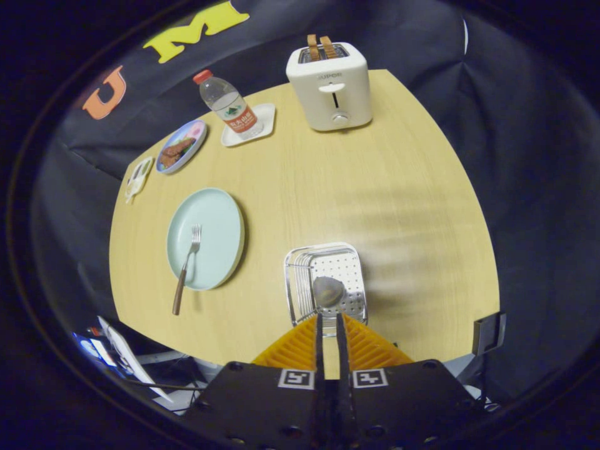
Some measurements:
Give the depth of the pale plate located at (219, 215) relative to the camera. 0.358m
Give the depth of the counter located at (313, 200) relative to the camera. 0.318m
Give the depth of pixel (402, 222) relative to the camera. 0.263m
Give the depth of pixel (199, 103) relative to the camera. 0.539m
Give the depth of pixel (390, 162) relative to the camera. 0.293m
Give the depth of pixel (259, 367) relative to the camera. 0.065m
